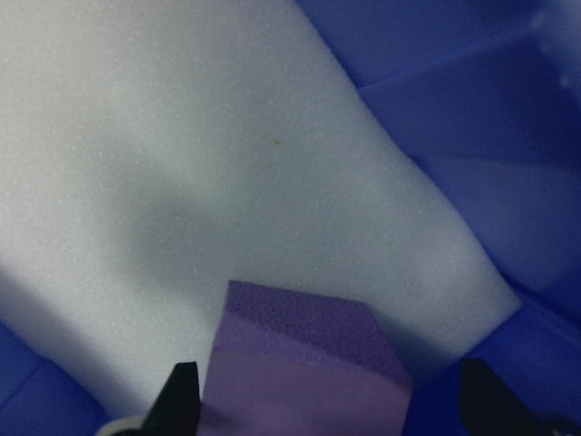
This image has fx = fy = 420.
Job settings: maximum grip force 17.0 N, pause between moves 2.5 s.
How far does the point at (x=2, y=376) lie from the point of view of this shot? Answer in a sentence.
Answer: The scene depth at the point at (x=2, y=376) is 15.9 cm.
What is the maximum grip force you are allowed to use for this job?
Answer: The maximum grip force is 17.0 N.
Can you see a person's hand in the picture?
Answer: No, there is no hand in view.
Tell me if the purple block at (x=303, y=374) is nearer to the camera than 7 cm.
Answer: no
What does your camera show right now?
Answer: A purple block sits near dark gripper fingers at the bottom of the view, over a pale, soft-looking surface with blue material around its edges.
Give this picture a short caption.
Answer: Purple block by the gripper's fingers
